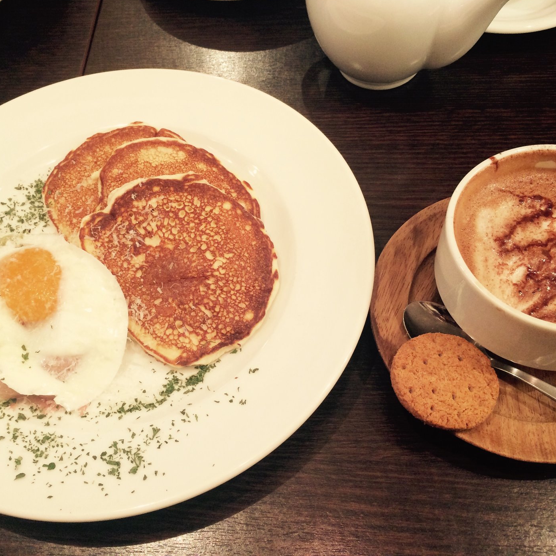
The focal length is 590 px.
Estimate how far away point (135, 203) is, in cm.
33.2
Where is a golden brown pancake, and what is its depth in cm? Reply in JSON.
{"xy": [185, 266], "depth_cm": 32.4}
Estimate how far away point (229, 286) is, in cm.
32.1
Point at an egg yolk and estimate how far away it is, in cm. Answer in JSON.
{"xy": [28, 283], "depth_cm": 32.1}
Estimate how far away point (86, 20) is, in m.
0.46
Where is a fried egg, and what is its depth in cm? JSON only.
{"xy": [44, 318], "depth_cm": 31.8}
